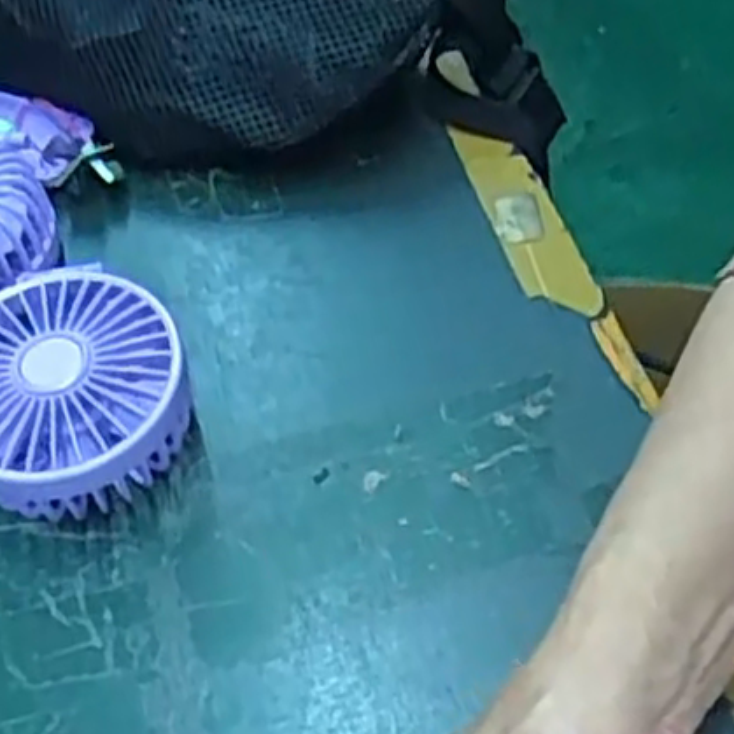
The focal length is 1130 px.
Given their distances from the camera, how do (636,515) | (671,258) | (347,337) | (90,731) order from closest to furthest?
(636,515), (90,731), (347,337), (671,258)

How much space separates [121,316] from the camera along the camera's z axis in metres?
0.403

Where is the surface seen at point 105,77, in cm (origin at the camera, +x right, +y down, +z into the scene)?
(-11.6, -12.9, 49.8)

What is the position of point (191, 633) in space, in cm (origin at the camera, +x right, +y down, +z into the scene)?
(-5.8, 8.8, 37.7)

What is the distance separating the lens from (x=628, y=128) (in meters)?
1.645

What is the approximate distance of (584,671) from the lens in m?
0.284

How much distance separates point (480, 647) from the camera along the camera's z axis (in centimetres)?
37.1

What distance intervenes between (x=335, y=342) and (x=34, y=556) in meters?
0.138

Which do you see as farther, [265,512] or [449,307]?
[449,307]

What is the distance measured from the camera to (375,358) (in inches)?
17.36

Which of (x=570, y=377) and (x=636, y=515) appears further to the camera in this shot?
(x=570, y=377)

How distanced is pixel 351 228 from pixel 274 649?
7.39 inches

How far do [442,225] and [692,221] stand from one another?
1.120 meters

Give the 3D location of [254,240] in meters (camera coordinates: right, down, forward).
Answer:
(-0.048, -0.054, 0.481)

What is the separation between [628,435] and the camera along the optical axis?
1.359 feet

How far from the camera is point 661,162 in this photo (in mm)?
1580

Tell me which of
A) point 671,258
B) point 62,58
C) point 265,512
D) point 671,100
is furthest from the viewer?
point 671,100

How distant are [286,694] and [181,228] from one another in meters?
0.215

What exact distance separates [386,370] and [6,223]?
0.162 m

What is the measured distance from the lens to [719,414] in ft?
1.098

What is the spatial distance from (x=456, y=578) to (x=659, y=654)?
4.00 inches

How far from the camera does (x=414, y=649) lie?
371 mm

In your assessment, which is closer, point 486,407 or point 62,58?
point 486,407
